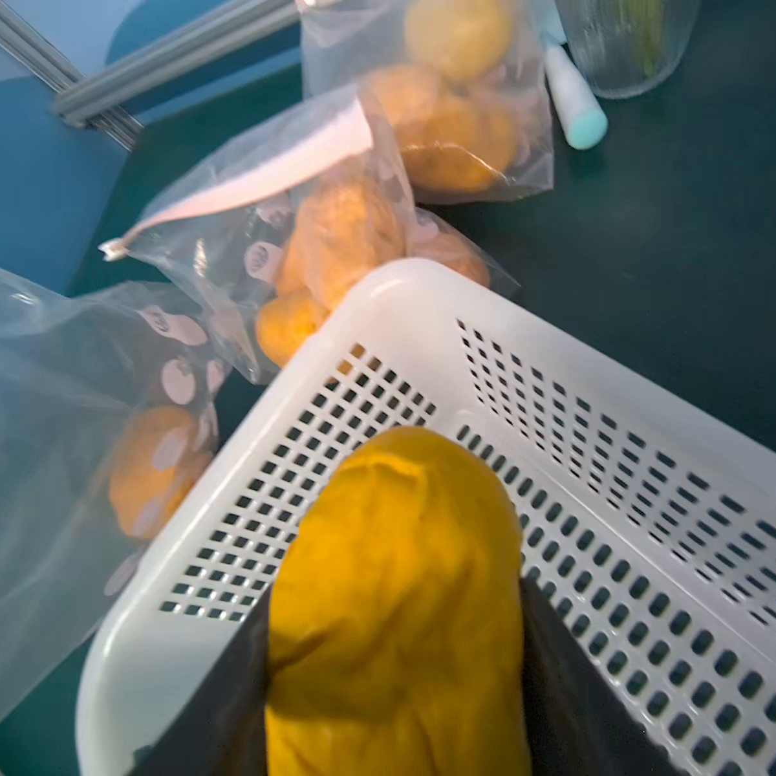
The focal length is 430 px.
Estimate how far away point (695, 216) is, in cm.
25.5
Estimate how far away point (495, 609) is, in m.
0.080
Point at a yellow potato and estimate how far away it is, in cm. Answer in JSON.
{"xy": [458, 33], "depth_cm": 29.6}
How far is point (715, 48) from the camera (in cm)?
28.4
